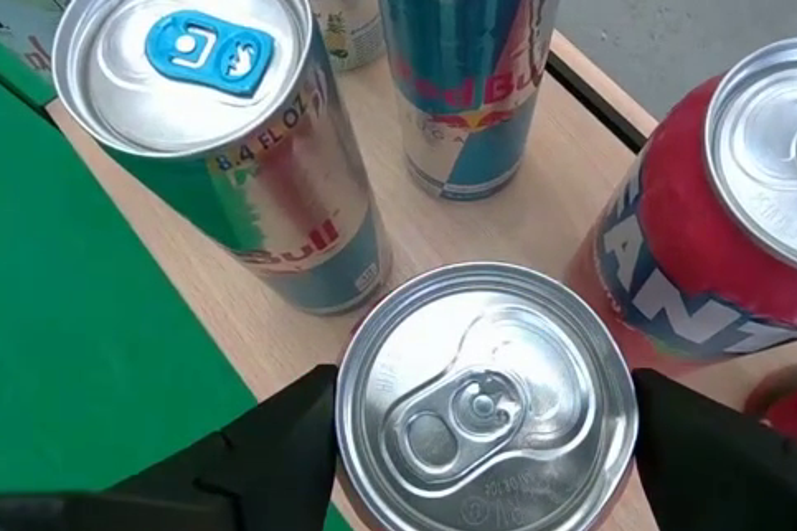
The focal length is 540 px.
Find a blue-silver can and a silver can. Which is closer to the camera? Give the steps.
Blue-silver can: pixel (467, 46), depth ~ 14.2 cm
Silver can: pixel (489, 411), depth ~ 9.5 cm
Depths: 9.5 < 14.2
Closer to the camera: silver can
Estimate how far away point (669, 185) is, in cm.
11.1
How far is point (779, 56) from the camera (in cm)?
10.4
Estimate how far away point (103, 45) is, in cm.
9.9
